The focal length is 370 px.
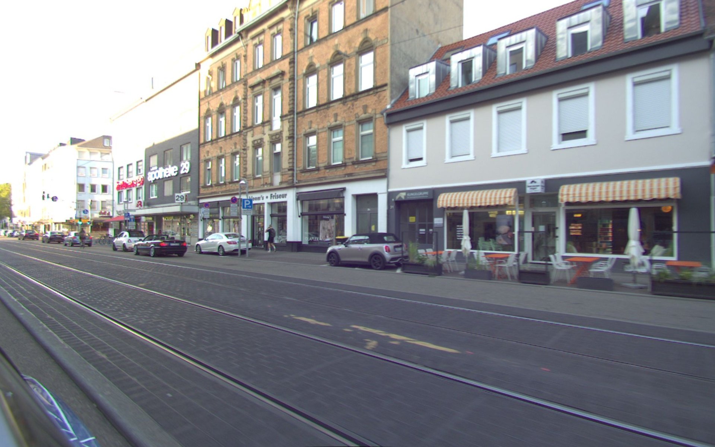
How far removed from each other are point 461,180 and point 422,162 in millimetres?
2287

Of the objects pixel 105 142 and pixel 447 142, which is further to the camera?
pixel 105 142

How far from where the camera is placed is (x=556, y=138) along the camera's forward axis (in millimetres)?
14209

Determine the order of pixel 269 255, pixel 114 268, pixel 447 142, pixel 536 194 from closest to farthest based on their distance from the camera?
pixel 114 268 → pixel 536 194 → pixel 447 142 → pixel 269 255

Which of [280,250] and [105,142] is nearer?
[280,250]

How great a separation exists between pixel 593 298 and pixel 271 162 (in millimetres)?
21750

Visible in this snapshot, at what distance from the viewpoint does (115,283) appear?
9.80 metres

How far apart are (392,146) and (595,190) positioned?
9.50m

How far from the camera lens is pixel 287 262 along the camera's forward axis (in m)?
18.5

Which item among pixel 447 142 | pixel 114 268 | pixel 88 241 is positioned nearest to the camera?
pixel 114 268

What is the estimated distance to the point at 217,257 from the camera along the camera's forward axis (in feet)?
74.6

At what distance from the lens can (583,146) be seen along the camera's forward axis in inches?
535

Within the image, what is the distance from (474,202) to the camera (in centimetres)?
1570

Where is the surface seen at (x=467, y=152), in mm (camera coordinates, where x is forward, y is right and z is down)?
(16777, 5199, -3064)

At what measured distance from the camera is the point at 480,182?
16100 millimetres

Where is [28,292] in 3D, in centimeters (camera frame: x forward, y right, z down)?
(840, -732, 155)

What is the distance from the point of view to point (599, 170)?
1322 centimetres

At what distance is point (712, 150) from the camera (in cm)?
1133

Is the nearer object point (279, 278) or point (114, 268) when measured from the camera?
point (279, 278)

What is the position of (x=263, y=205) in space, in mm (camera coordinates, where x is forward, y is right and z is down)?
(27967, -6656, -1242)

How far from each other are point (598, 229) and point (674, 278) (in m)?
10.0

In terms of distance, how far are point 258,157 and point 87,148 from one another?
61695 millimetres

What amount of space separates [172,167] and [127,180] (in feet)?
43.3
